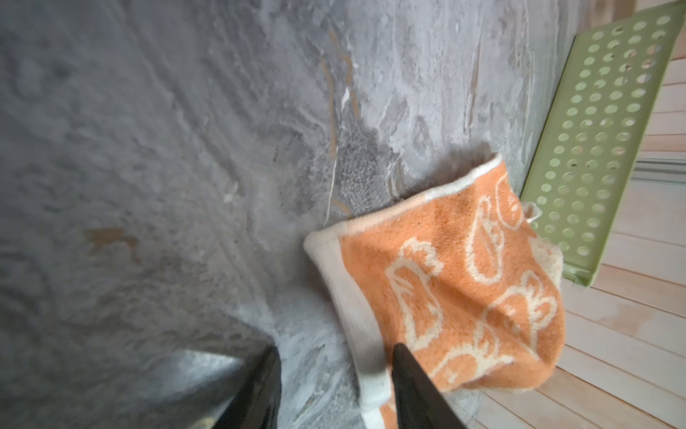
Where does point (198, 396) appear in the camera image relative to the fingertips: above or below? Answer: below
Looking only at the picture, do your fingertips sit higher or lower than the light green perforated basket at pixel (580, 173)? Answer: lower
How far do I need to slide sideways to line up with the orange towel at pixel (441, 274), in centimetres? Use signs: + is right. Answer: +6.2
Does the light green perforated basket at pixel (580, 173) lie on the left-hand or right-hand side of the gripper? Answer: right
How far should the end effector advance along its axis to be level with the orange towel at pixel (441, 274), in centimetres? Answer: 4.9
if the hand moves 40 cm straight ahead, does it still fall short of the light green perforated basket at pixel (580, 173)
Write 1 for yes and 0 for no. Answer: 0
